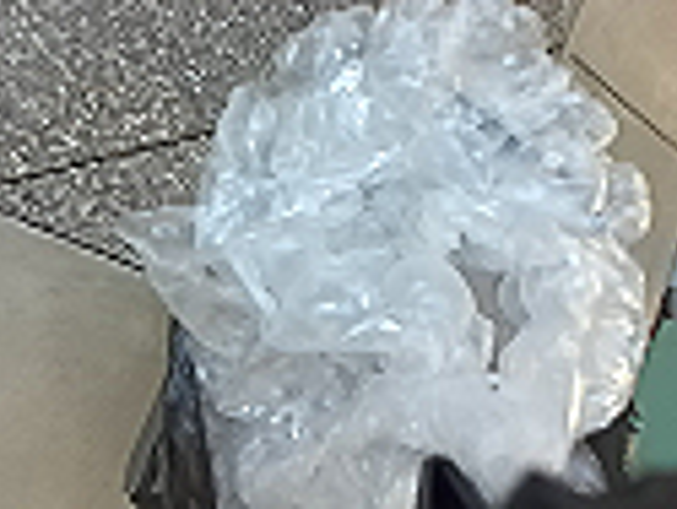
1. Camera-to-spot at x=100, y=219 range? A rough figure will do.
73 cm.
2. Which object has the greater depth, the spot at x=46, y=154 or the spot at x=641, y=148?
The spot at x=641, y=148.
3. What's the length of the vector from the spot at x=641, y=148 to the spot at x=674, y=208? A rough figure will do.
18 cm.
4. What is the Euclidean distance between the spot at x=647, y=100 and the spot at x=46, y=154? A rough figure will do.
122 cm.
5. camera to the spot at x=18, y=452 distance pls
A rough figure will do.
71 cm.
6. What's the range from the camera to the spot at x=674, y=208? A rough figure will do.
115 cm.
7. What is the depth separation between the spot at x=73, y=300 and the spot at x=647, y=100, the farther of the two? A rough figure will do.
38 cm.
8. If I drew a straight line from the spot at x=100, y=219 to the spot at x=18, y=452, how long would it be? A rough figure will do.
34 cm.
